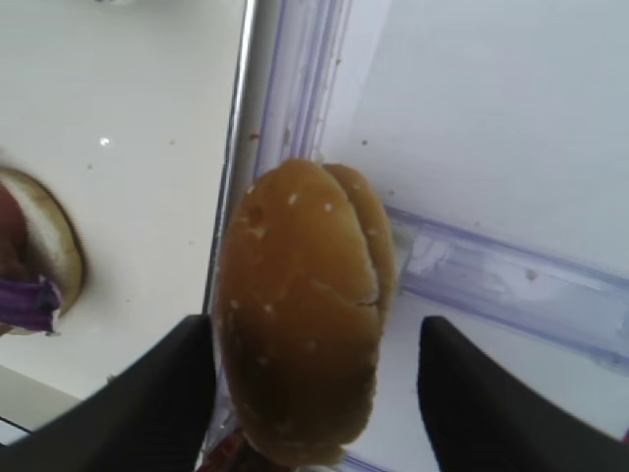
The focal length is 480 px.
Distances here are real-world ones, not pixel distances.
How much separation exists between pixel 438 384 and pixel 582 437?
0.04m

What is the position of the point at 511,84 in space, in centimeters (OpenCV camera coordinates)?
(6.9, -4.8, 17.1)

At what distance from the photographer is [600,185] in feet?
0.57

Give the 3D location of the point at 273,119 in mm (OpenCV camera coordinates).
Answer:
(-18, -42, 199)

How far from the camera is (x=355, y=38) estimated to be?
7.12 inches

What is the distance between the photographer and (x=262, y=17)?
18.6 centimetres

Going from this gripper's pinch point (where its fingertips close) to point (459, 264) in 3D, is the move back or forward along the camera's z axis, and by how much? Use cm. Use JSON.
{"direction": "forward", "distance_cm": 7.6}

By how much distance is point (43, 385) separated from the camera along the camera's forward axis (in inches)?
11.20

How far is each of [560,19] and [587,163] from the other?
0.05m

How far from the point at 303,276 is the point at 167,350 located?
0.03 m

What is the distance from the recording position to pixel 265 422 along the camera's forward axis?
11.8 cm

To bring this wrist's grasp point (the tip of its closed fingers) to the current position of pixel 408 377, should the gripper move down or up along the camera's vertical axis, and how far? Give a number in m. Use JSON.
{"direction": "down", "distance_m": 0.037}

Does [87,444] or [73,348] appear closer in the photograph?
[87,444]

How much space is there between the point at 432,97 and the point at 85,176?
164 millimetres

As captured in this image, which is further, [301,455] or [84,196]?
[84,196]

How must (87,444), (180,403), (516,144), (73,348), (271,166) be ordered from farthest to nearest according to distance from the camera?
1. (73,348)
2. (271,166)
3. (516,144)
4. (180,403)
5. (87,444)

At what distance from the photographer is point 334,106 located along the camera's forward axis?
191 millimetres

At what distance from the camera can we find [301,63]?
18.9 cm

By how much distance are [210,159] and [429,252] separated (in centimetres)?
10.2

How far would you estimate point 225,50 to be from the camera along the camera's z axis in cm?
19.4

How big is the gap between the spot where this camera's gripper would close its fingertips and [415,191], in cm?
9.4

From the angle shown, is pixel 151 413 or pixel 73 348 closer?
pixel 151 413

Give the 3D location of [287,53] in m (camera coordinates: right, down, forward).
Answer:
(-0.012, -0.066, 0.189)

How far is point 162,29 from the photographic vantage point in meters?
0.20

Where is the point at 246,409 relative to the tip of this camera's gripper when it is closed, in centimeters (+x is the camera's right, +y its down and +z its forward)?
(-1.8, 1.5, 0.5)

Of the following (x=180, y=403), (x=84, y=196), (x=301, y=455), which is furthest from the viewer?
(x=84, y=196)

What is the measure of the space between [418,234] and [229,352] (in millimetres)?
98
